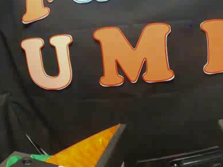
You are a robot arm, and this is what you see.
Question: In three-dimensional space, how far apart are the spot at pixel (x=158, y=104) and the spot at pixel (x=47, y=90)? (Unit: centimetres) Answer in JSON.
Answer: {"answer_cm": 64.0}

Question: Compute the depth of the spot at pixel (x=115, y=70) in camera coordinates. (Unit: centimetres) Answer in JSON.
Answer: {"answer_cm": 98.2}

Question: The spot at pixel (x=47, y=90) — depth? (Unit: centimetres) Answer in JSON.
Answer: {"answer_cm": 108.9}

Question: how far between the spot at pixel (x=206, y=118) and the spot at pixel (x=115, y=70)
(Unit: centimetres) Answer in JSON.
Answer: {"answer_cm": 59.0}

